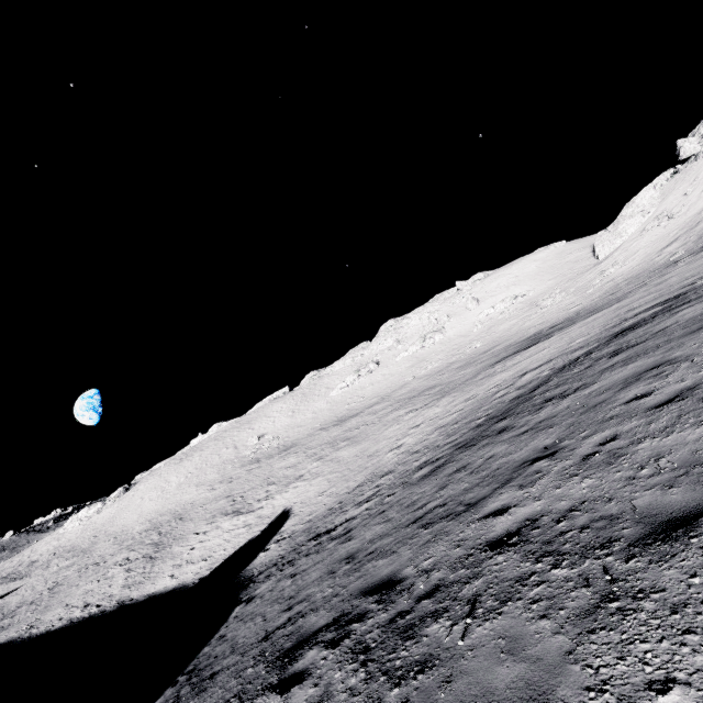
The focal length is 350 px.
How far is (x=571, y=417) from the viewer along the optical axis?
878 cm

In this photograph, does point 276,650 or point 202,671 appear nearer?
point 276,650

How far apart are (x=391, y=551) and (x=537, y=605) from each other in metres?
4.78

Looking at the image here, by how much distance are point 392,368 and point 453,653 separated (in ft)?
226

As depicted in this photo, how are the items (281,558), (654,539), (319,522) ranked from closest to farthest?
1. (654,539)
2. (281,558)
3. (319,522)

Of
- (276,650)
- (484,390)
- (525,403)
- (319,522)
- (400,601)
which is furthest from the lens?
(484,390)

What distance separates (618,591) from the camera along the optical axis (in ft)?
10.2

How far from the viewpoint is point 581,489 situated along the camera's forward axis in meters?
5.26

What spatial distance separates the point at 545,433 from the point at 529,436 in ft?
2.08

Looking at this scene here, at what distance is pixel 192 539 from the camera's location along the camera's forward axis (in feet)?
115

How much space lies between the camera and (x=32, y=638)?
89.8ft

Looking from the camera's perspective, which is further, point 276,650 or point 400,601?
point 276,650

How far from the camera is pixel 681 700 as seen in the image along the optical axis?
2.14 meters

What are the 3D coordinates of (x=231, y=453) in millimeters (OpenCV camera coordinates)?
(-22713, 19187, 66375)

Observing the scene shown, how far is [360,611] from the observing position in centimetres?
576

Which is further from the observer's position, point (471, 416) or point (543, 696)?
point (471, 416)

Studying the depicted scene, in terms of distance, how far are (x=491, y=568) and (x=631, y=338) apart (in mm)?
13279

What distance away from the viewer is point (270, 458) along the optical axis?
180 feet

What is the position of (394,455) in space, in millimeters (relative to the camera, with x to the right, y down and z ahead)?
(3071, 7346, 24875)

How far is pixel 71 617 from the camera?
28516mm

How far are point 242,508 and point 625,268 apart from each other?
56149mm

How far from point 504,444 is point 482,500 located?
3.69 m

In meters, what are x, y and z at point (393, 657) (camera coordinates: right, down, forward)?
(0.49, 3.55, 4.08)
